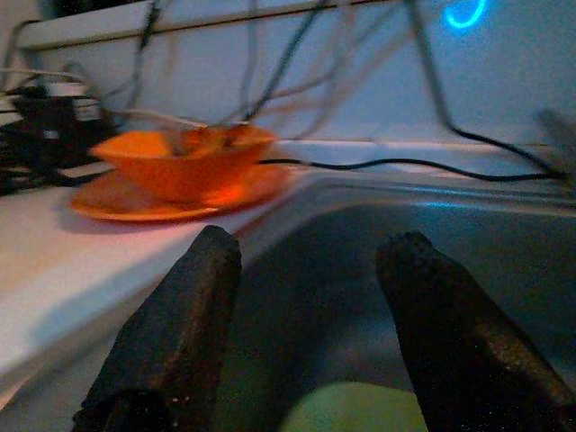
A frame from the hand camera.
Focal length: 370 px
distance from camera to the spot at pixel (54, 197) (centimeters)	41.8
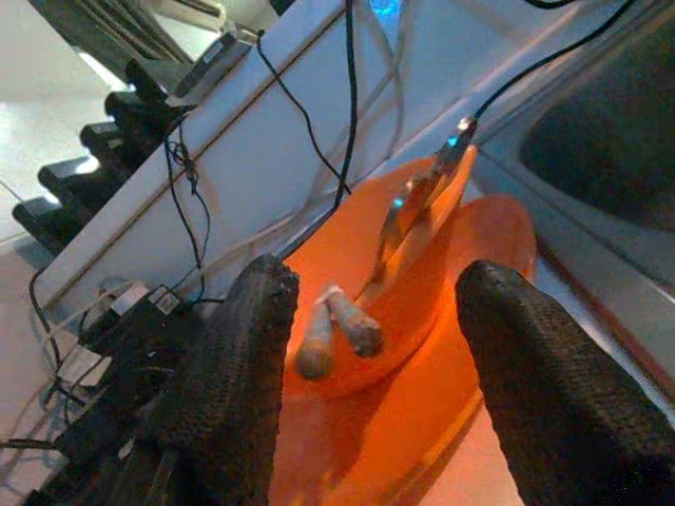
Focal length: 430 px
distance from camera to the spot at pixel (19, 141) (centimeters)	82.8
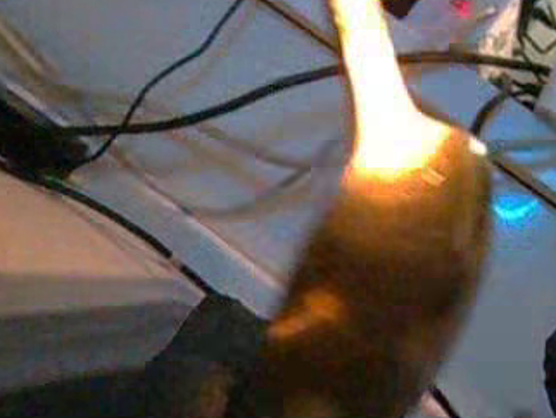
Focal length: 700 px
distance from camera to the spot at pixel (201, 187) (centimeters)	52.4
